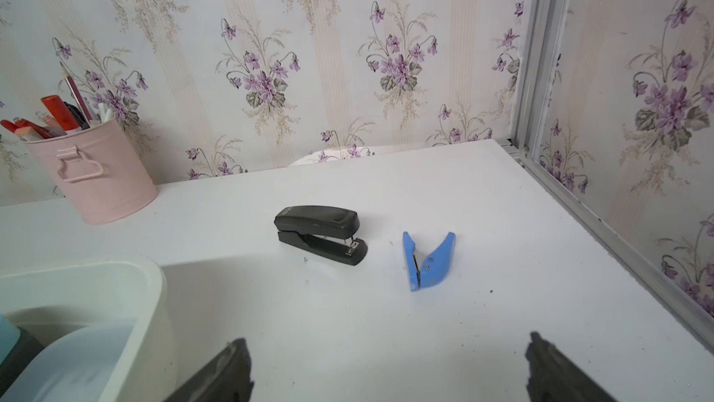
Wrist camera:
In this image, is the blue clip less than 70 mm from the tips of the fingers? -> nope
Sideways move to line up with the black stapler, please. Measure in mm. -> left by 64
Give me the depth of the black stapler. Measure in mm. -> 283
